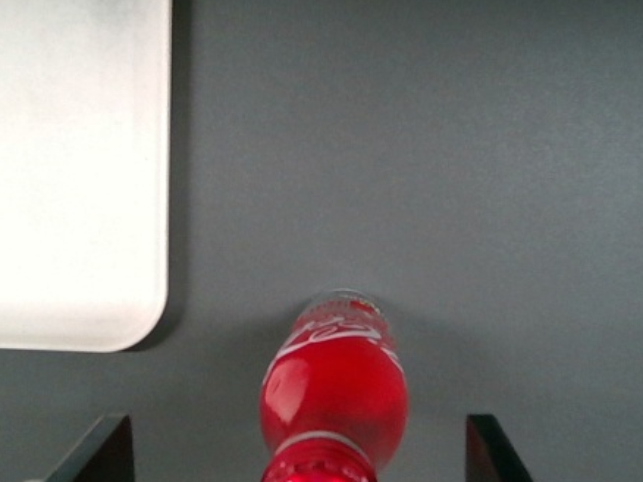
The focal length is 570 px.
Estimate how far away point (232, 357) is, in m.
0.30
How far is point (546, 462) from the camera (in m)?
0.30
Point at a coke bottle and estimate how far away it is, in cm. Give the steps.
Position in the image: (332, 396)
Edges: (263, 433), (399, 440)
Span in pixels = sqrt((399 - 263)^2 + (440 - 433)^2) = 136 px
Actual span: about 4.3 cm
Distance = focal length * actual span / span in pixels = 570 * 4.3 / 136 = 18.0 cm
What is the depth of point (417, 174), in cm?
29.8
